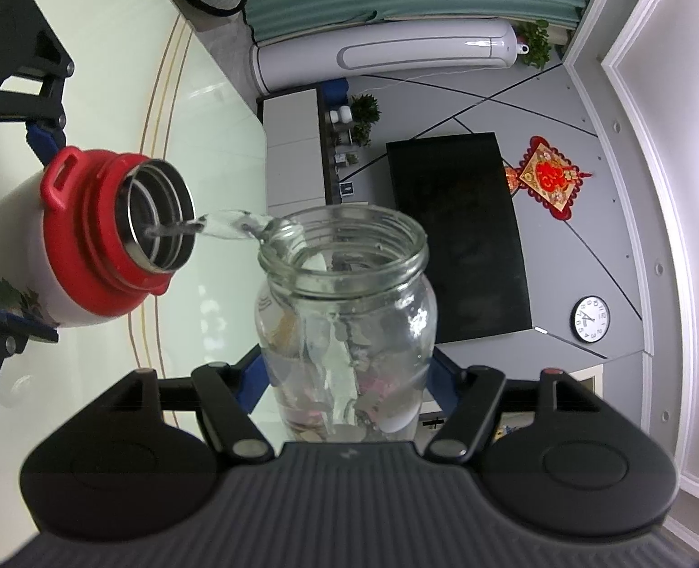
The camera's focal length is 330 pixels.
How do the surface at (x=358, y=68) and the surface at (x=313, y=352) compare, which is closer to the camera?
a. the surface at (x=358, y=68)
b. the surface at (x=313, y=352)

b

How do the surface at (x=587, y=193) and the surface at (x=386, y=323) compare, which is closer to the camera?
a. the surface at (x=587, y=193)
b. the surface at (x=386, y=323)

b

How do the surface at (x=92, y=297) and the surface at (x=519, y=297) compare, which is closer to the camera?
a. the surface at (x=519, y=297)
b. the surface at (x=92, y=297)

b

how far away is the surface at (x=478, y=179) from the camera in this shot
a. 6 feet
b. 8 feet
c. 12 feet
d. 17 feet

a

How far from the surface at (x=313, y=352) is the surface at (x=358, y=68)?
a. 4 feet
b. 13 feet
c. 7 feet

c

